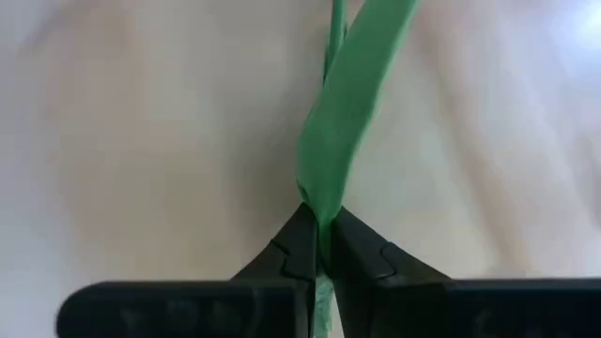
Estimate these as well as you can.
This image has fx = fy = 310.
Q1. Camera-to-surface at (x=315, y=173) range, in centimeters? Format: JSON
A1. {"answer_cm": 10}

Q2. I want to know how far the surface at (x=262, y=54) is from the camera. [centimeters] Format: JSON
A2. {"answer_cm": 11}

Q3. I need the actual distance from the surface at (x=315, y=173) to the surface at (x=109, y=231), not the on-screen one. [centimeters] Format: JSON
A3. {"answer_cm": 8}

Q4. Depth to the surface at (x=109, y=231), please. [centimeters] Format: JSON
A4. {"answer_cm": 11}

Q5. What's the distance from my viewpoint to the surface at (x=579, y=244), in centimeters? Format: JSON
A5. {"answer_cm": 11}

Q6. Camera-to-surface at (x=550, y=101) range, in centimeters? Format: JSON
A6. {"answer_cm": 11}

